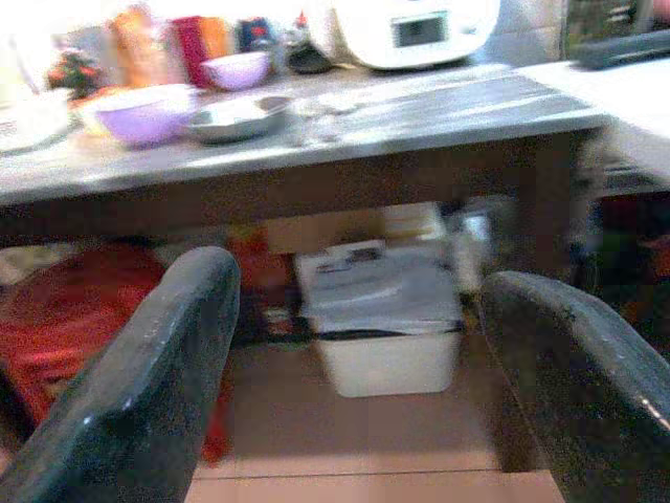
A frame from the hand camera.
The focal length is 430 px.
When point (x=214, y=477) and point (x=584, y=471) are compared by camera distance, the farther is point (x=214, y=477).
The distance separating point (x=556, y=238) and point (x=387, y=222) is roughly 573 millimetres.
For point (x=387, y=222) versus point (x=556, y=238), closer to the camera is point (x=556, y=238).
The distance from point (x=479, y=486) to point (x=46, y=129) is 1063 millimetres.
